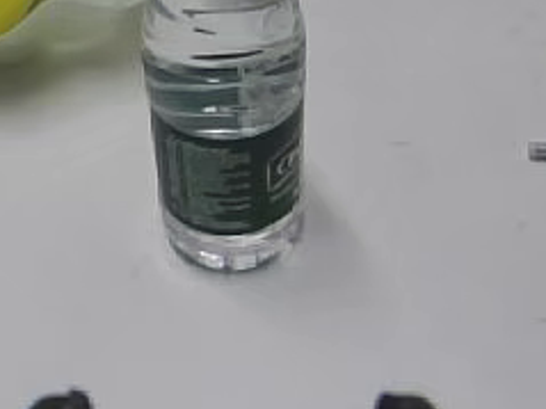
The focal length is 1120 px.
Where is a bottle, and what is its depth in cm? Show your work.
Pixel: (225, 19)
Edges: (145, 54), (302, 54)
Size in the image = 302 - 145 = 157 px
True size: about 5.4 cm
Distance from the camera = focal length * true size / size in the image = 1120 * 5.4 / 157 = 38.5 cm
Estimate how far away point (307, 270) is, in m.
0.45
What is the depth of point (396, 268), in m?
0.45
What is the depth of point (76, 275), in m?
0.46
